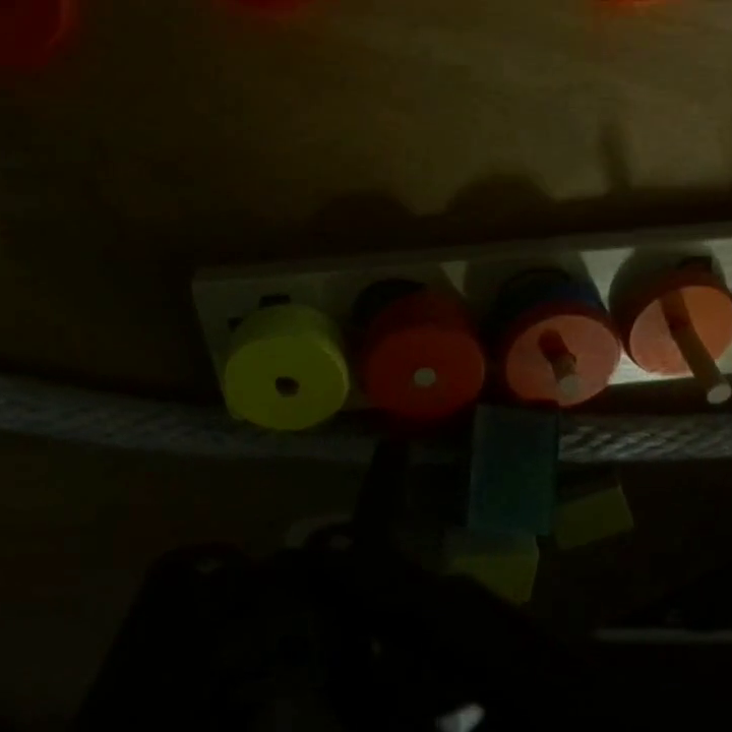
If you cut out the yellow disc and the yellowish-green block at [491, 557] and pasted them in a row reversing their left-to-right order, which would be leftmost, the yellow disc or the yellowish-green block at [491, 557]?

the yellowish-green block

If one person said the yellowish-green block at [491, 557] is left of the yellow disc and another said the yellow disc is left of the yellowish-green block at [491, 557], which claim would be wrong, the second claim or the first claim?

the first claim

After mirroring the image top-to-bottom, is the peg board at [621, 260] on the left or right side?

right

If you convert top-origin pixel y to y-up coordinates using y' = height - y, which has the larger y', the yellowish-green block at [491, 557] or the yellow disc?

the yellow disc

